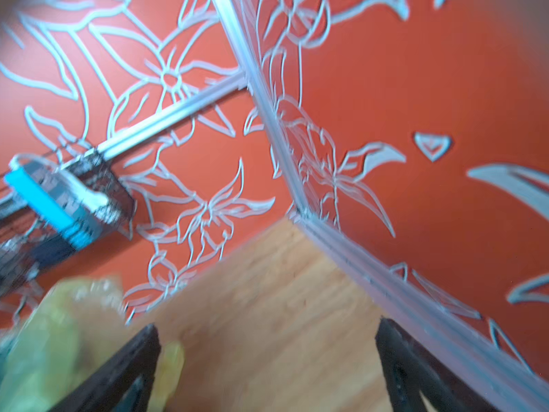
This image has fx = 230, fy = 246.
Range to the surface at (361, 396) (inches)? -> 12.8in
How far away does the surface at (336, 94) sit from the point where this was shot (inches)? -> 13.8in
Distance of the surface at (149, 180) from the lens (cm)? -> 57.1cm
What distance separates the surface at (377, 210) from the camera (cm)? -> 40.6cm
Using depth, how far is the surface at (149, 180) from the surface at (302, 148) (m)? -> 0.386m
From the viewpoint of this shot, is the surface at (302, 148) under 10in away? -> nope
